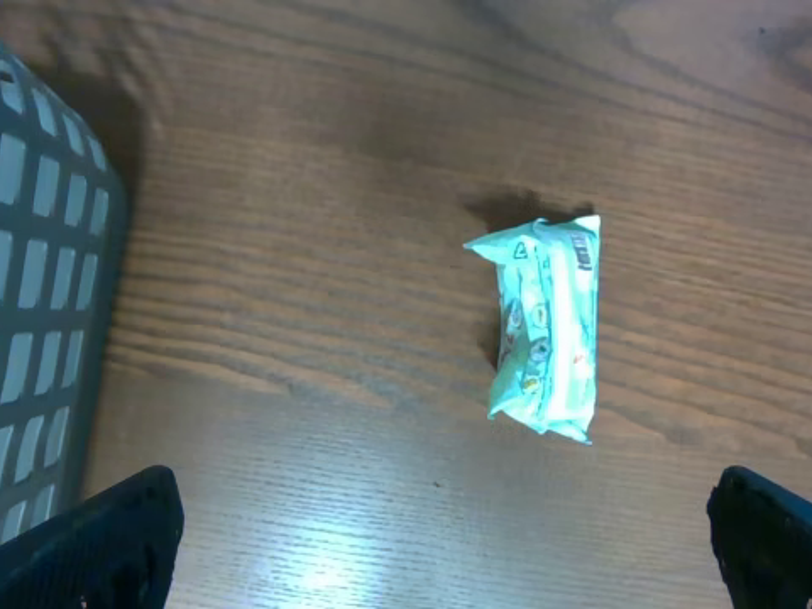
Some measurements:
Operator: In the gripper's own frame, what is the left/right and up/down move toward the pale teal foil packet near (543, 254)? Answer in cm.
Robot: Right: 5.3 cm and down: 2.9 cm.
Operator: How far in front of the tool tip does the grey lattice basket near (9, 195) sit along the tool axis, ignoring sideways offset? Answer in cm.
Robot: ~11.5 cm.
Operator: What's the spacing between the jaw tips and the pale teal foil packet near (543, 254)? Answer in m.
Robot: ~0.204 m.
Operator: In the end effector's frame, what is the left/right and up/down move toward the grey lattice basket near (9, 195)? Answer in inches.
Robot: Left: 5.9 in and up: 0.9 in.
